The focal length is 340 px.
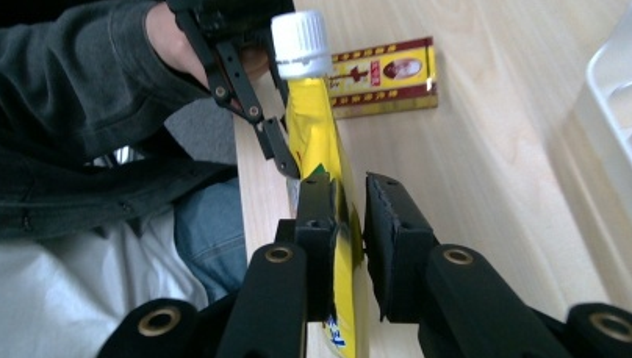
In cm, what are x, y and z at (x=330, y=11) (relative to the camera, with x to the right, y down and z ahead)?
(1.6, -18.8, 37.8)

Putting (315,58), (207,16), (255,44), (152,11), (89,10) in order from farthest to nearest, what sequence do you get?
(89,10) > (152,11) > (255,44) > (207,16) > (315,58)

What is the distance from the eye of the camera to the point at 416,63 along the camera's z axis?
292mm

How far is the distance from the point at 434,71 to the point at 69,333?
1.419 feet

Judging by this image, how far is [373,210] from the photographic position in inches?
3.70

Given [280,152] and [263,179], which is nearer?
[280,152]

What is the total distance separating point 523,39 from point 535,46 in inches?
0.46

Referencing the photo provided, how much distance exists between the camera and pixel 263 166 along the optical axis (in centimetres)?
33.9

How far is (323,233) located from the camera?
0.07 meters

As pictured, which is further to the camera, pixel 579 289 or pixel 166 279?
pixel 166 279

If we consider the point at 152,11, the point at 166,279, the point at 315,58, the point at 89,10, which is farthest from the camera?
the point at 166,279

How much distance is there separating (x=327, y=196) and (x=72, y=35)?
1.188 ft

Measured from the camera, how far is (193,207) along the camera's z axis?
469mm

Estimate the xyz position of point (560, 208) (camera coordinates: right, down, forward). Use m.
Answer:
(0.174, 0.021, 0.241)

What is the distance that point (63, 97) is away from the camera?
0.35 meters

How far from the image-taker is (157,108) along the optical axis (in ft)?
1.18

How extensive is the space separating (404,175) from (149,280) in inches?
13.06

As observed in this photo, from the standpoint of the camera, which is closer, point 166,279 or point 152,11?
point 152,11

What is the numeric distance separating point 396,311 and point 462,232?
201 mm

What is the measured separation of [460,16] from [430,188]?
0.569 ft

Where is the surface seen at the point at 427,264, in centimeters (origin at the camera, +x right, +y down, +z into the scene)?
(2.3, 1.8, 7.2)

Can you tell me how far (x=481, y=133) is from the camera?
277 millimetres

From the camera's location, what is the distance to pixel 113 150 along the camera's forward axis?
406 mm
